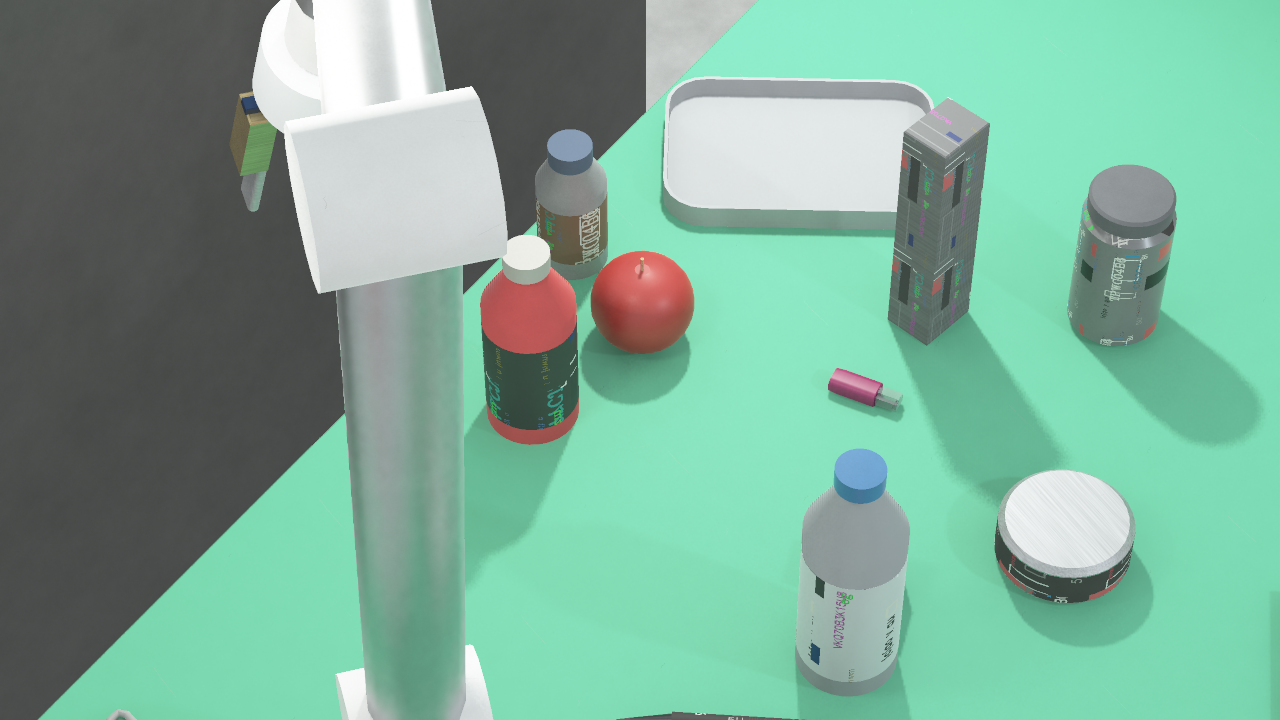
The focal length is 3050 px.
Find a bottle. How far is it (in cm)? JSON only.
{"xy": [572, 206], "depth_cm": 201.3}
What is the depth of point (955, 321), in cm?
203.9
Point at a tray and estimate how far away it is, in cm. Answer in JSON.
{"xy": [787, 151], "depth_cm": 214.3}
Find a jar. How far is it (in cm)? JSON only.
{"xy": [1122, 255], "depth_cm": 195.3}
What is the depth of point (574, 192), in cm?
200.9
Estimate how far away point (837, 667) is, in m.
1.820
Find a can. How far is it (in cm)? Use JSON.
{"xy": [1064, 536], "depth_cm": 187.7}
